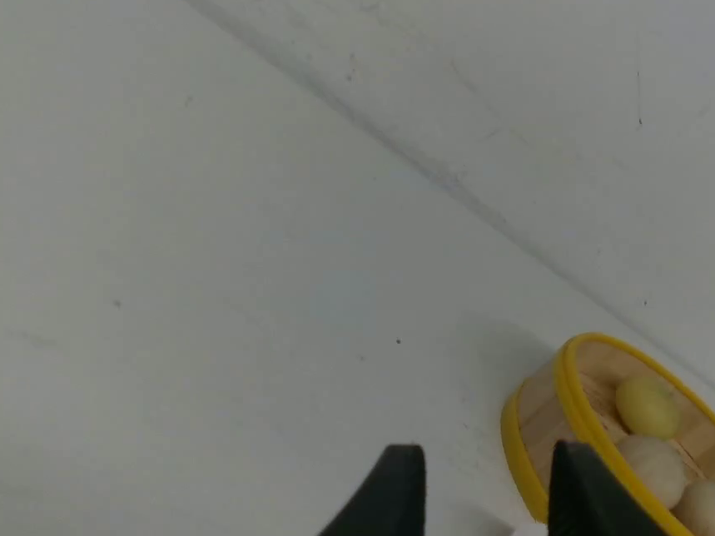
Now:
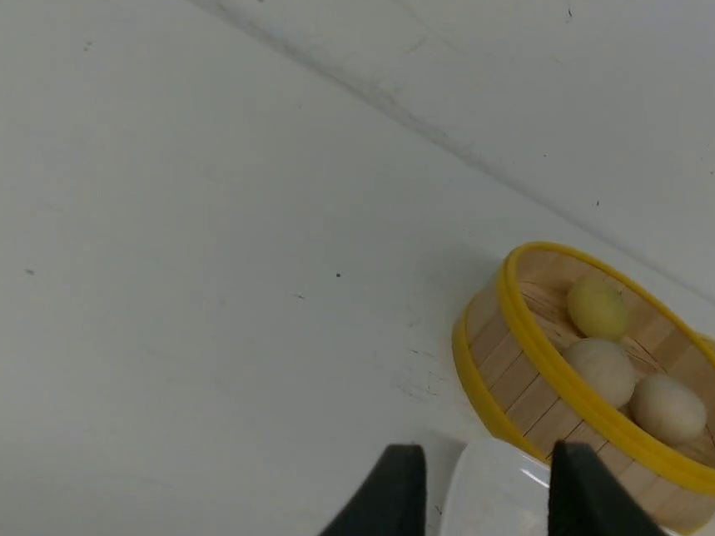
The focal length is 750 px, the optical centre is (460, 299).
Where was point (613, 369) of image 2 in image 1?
[664, 468]
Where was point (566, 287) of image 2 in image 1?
[616, 382]
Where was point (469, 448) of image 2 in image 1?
[516, 534]
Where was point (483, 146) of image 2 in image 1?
[539, 236]
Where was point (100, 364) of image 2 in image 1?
[179, 399]
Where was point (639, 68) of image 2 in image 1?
[700, 178]
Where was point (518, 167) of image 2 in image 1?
[571, 259]
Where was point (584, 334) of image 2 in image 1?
[631, 430]
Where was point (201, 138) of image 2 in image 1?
[284, 197]
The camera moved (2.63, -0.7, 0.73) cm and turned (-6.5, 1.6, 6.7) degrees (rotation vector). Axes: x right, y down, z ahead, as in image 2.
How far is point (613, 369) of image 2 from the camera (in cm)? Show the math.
Same point in image 1: (664, 468)
Lens distortion: small
With the camera's turn undone = (664, 468) rotated by (6.5, -1.6, -6.7) degrees = (651, 357)
Parallax in x = 651 - 613 = 38 px
Pixels from centre = 651 - 460 = 191 px
Depth = (focal length · move right - pixels from centre · move ahead) / parallax = (750 · 2.63 - 191 · 0.73) / 38 = (1972.5 - 139.43) / 38 = 1833.07 / 38 = 48.2 cm
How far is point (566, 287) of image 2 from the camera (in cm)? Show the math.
Same point in image 1: (616, 382)
Lens distortion: small
With the camera's turn undone = (616, 382) rotated by (6.5, -1.6, -6.7) degrees = (597, 279)
Parallax in x = 597 - 566 = 31 px
Pixels from centre = 597 - 460 = 137 px
Depth = (focal length · move right - pixels from centre · move ahead) / parallax = (750 · 2.63 - 137 · 0.73) / 31 = (1972.5 - 100.01) / 31 = 1872.49 / 31 = 60.4 cm
